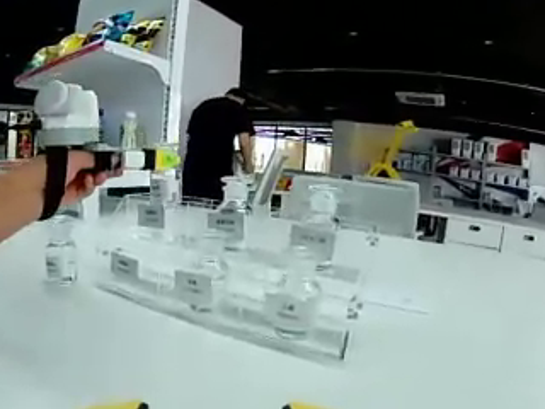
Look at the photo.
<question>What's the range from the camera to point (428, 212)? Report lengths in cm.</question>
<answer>240.4 centimetres</answer>
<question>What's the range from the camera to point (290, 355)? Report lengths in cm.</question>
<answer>32.4 centimetres</answer>
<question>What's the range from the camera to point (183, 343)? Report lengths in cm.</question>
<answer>32.5 centimetres</answer>
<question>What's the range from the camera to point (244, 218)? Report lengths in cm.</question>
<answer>41.5 centimetres</answer>
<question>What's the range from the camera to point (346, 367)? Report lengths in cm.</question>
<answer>31.0 centimetres</answer>
